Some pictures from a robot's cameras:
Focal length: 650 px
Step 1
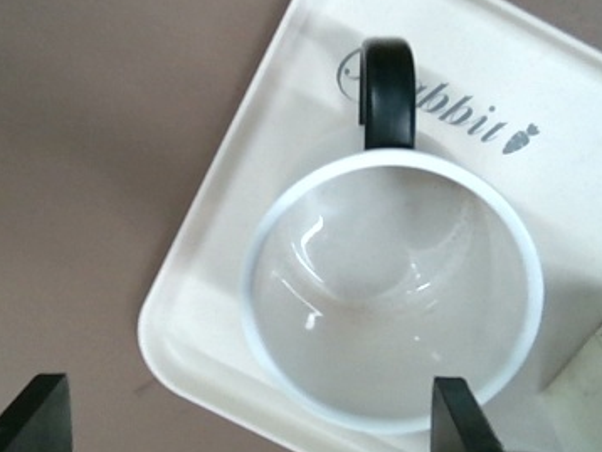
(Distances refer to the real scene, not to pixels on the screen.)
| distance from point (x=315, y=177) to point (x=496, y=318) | 8.3 centimetres |
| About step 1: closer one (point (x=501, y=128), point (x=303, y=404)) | point (x=303, y=404) |
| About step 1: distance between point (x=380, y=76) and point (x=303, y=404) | 11.0 centimetres |
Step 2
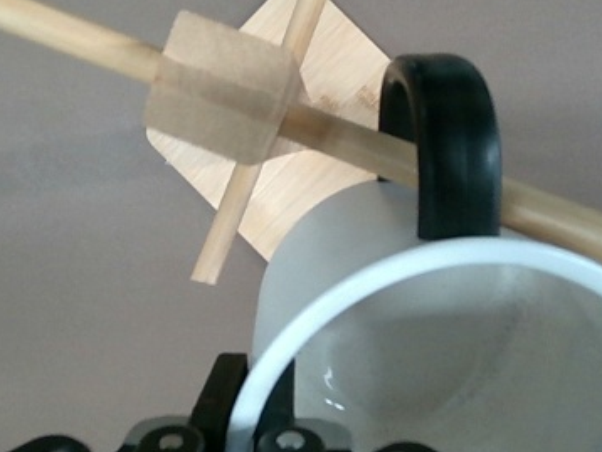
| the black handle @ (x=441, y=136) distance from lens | 11.9 centimetres |
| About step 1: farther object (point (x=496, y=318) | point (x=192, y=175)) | point (x=192, y=175) |
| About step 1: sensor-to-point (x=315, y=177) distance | 19.1 centimetres |
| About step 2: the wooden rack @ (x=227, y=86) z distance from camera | 13.0 centimetres |
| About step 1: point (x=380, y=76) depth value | 19.7 centimetres |
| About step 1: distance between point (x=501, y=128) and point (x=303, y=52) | 8.8 centimetres |
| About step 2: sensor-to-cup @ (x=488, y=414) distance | 19.5 centimetres |
